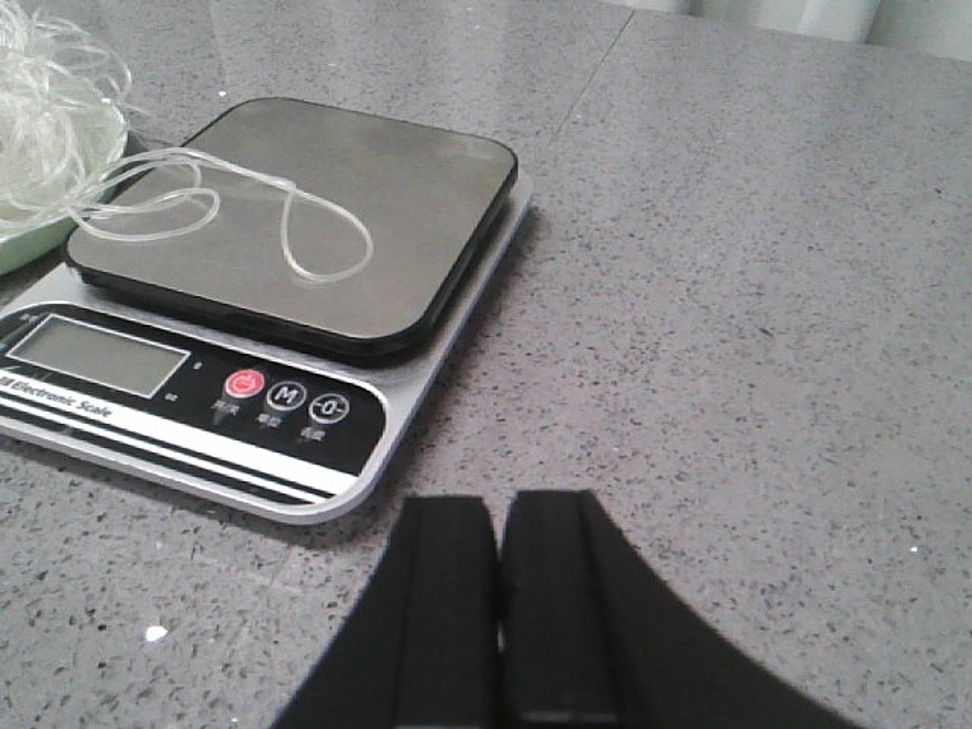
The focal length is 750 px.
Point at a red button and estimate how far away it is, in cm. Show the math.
Pixel: (240, 388)
Edges: (226, 392), (261, 375)
Apparent size = √((261 - 226)² + (392 - 375)²) = 39 px
True size ≈ 1.2 cm
Depth = focal length · true size / apparent size = 750 · 1.2 / 39 = 23.1 cm
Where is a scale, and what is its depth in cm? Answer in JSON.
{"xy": [275, 304], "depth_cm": 24.7}
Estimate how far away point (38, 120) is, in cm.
31.9
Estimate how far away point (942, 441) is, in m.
0.265
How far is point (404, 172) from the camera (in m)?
0.313
